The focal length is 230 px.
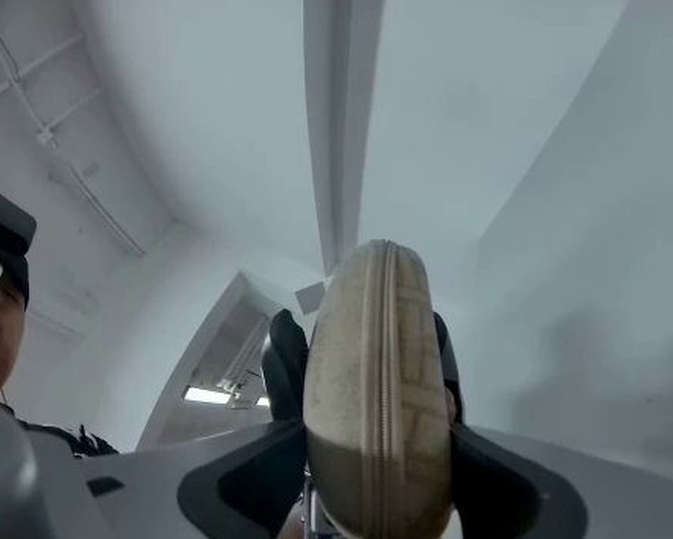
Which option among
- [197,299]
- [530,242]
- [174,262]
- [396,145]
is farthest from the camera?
[174,262]

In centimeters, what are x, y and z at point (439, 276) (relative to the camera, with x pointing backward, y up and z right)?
(-124.8, -2.7, 59.2)

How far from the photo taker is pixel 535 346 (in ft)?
0.940

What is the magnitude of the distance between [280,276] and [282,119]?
1.046 meters

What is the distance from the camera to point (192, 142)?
1.127 meters

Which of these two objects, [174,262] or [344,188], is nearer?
[344,188]

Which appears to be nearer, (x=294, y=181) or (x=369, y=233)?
(x=294, y=181)

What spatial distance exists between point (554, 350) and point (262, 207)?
138.7cm

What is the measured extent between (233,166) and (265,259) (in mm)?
740

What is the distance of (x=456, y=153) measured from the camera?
2.366 feet

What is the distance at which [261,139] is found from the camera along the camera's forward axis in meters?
0.926

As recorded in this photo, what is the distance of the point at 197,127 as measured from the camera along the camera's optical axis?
40.21 inches

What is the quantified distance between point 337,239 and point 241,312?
2.908 meters

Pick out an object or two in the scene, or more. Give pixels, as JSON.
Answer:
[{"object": "zipper", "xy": [375, 378]}]

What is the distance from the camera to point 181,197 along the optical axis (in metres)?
1.685

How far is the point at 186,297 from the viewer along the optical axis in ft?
5.534

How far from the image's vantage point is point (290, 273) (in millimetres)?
1648

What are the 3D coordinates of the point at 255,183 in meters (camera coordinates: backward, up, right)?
(-1.173, 0.445, -0.419)
